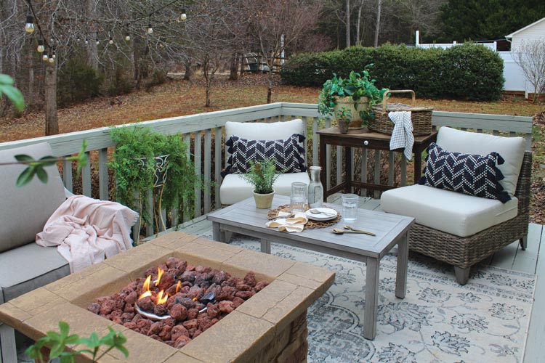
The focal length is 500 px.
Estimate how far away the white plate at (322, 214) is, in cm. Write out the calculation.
Edge pixels: (305, 214), (338, 214)
True size: about 18.4 cm
Apparent size = 338 - 305 = 33 px
Distance from the camera = focal length * true size / apparent size = 500 * 18.4 / 33 = 278.8 cm
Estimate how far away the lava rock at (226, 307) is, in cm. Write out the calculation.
Edge pixels: (218, 306), (234, 306)
True size: about 6.0 cm
Apparent size = 234 - 218 = 16 px
Distance from the camera = focal length * true size / apparent size = 500 * 6.0 / 16 = 187.5 cm
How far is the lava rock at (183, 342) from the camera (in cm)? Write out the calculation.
Edge pixels: (174, 346), (187, 336)
True size: about 5.3 cm
Apparent size = sqrt((187 - 174)^2 + (346 - 336)^2) = 16 px
Distance from the camera = focal length * true size / apparent size = 500 * 5.3 / 16 = 165.6 cm
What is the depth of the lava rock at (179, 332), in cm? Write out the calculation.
Edge pixels: (170, 333), (188, 333)
True size: about 6.0 cm
Apparent size = 188 - 170 = 18 px
Distance from the camera = focal length * true size / apparent size = 500 * 6.0 / 18 = 166.7 cm
